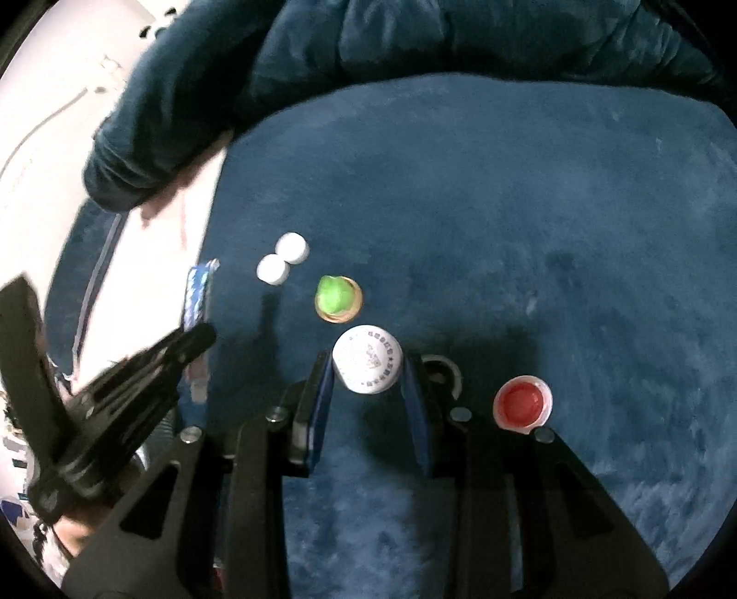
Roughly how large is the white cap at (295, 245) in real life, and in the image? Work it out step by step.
Real size: about 3.1 cm
Edge pixels: (283, 259), (303, 237)
Size in pixels = sqrt((303 - 283)^2 + (259 - 237)^2) = 30 px
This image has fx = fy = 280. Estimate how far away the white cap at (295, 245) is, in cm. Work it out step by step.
Depth = focal length * real size / size in pixels = 280 * 3.1 / 30 = 28.9 cm
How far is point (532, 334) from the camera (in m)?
0.179
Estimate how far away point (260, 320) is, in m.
0.282
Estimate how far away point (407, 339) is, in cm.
21.6
